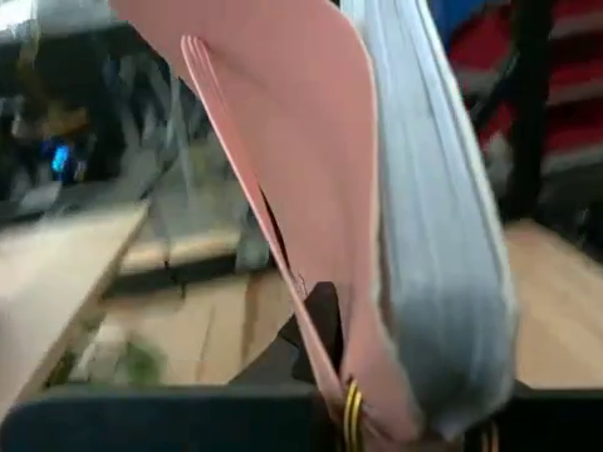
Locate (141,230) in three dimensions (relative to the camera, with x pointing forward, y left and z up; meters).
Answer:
(0.462, 0.180, -0.005)

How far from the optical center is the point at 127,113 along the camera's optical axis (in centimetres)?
350.7

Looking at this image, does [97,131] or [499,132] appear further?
[97,131]

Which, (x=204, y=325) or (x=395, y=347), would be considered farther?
(x=204, y=325)

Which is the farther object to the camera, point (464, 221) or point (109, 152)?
point (109, 152)

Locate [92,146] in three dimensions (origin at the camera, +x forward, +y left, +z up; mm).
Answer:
(3543, 1799, 686)

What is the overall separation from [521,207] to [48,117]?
12.468 ft

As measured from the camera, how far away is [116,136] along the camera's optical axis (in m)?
3.549

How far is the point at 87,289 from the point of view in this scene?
1.108 feet

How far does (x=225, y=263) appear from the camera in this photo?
0.630 meters

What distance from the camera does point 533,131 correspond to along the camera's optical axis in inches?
21.96

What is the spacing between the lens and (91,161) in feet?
11.743

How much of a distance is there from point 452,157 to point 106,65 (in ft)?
12.730

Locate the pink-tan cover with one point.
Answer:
(283, 151)

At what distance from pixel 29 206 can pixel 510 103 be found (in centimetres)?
390.4

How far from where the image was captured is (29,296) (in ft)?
1.129

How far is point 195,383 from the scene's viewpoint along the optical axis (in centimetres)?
42.5
